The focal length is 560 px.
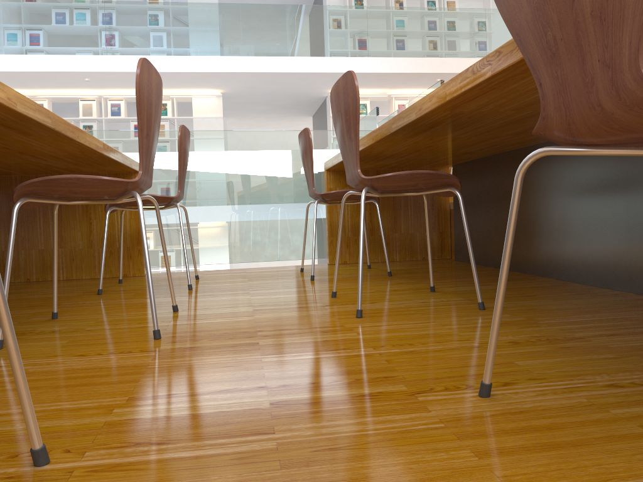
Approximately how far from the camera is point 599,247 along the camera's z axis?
1952mm

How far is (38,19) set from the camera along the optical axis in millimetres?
7410

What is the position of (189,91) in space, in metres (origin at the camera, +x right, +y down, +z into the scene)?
(-2.08, -2.35, 8.74)

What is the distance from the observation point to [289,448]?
682 mm

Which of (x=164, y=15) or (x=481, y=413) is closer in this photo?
(x=481, y=413)

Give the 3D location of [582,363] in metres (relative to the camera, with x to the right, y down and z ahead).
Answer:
(0.47, 0.22, 1.01)

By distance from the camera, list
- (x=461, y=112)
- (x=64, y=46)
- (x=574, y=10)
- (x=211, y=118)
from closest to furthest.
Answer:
(x=574, y=10) < (x=461, y=112) < (x=64, y=46) < (x=211, y=118)

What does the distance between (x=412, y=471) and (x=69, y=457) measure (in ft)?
1.36

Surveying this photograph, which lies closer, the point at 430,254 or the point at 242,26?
the point at 430,254

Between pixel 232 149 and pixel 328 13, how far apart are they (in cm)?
555

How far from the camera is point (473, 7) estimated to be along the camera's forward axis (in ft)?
36.3

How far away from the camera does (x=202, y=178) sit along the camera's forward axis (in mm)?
3167

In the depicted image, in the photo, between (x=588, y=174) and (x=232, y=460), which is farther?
(x=588, y=174)

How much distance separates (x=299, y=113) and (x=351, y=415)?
10486 millimetres

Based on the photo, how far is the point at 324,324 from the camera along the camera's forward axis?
57.8 inches

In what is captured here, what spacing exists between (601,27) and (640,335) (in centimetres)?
86

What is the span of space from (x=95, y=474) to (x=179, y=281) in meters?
2.08

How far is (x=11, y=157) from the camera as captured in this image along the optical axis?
2154mm

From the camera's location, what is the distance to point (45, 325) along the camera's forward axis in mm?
1599

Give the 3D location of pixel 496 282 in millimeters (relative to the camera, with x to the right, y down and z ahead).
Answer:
(695, 163, 2212)

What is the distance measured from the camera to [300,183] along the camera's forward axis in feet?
10.8

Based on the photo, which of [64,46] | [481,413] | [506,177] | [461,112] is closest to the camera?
[481,413]

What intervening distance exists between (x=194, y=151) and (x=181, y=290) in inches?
44.2
